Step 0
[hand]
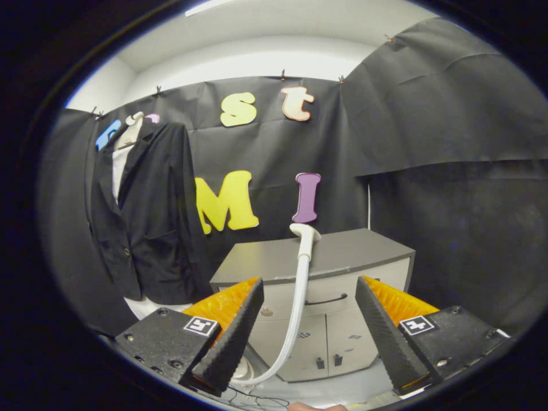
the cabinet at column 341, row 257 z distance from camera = 0.461 meters.
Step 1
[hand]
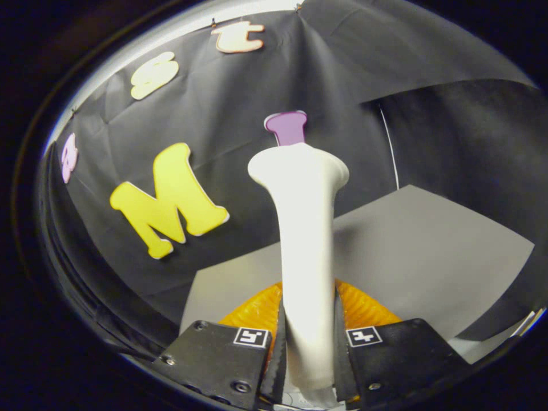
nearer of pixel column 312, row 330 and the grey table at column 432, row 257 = Pixel column 312, row 330.
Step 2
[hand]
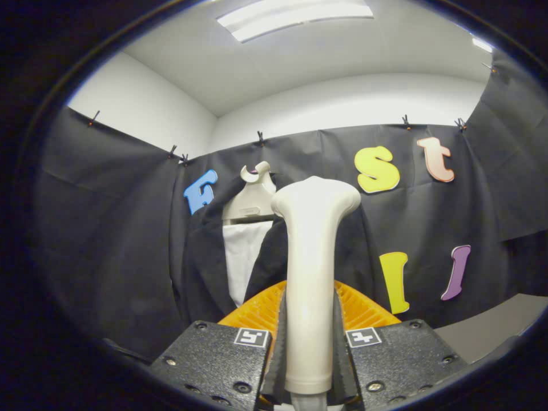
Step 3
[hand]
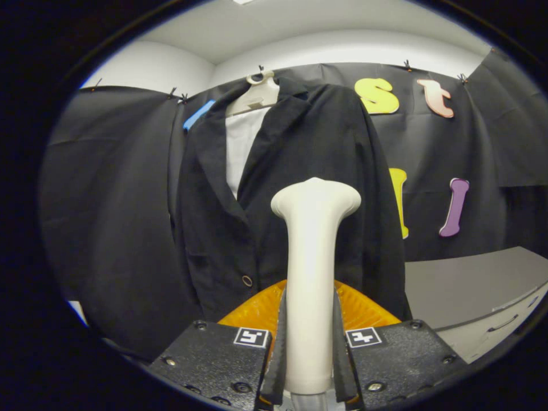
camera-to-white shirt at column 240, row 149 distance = 0.324 meters.
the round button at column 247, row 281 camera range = 0.289 meters.
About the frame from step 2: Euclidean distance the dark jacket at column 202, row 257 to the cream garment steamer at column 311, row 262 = 0.277 meters.
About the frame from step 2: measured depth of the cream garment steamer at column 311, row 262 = 0.113 meters.
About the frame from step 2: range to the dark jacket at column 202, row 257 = 0.323 meters.
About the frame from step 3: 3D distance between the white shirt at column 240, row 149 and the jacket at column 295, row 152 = 0.109 meters.
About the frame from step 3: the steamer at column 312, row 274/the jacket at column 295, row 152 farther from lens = The jacket.
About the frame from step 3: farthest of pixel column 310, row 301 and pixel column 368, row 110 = Pixel column 368, row 110.
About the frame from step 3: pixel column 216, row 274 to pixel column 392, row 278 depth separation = 0.087 meters.
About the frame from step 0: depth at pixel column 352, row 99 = 0.775 meters.
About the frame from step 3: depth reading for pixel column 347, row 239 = 0.241 meters.
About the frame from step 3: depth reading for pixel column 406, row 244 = 0.578 meters.
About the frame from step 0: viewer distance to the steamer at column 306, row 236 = 0.537 meters.
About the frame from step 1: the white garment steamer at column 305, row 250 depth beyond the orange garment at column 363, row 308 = 0.038 meters.
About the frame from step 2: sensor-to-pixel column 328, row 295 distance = 0.098 meters.
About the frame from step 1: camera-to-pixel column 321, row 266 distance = 0.115 meters.
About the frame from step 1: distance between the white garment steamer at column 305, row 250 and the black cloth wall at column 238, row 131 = 0.498 meters.
